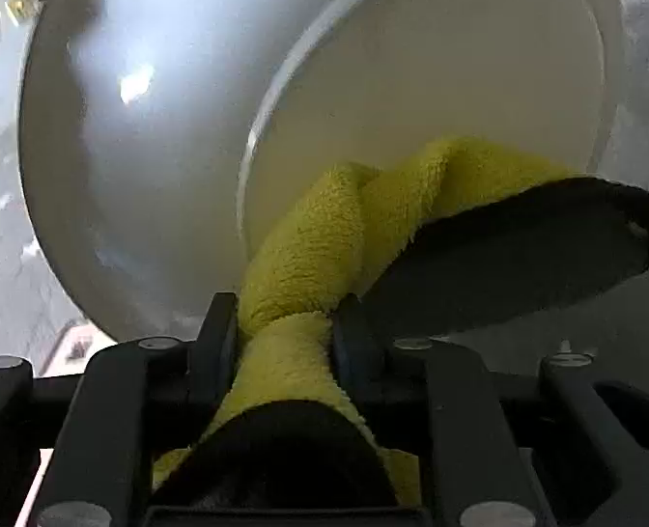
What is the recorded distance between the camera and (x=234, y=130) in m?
0.169

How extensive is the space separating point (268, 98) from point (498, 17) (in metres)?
0.065

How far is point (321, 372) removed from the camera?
9.7cm

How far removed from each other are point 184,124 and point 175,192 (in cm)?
1.8

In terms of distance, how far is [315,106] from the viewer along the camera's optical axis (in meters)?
0.170

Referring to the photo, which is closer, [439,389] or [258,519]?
[258,519]

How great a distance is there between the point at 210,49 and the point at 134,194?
0.042 m

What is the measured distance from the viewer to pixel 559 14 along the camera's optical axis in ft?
0.606

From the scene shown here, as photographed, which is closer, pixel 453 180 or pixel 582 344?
pixel 453 180

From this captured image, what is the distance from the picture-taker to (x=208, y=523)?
62 millimetres

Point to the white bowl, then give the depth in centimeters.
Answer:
(317, 72), 16.6 centimeters

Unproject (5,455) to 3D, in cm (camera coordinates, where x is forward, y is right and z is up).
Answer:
(7.7, -3.7, -2.4)

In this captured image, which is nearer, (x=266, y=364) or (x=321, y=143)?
(x=266, y=364)

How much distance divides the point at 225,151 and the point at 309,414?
0.332 ft

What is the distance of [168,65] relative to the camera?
0.531ft

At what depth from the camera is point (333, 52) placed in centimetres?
16.5

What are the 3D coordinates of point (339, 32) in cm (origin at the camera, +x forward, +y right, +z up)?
(16.2, 0.4, 5.4)

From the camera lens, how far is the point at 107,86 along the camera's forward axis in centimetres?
16.4
